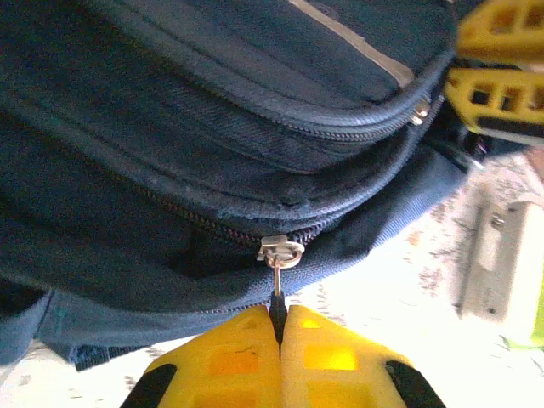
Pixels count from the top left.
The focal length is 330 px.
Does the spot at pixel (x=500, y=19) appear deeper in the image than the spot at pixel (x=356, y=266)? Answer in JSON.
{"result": false}

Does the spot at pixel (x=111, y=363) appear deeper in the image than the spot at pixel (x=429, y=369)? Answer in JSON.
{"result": false}

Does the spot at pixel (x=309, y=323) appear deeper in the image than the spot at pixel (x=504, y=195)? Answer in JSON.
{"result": false}

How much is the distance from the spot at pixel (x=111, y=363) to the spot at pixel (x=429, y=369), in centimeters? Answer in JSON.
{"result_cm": 20.9}

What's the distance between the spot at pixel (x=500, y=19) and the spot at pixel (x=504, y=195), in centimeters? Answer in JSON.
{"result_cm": 20.8}

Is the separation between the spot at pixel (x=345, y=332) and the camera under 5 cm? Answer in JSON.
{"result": false}

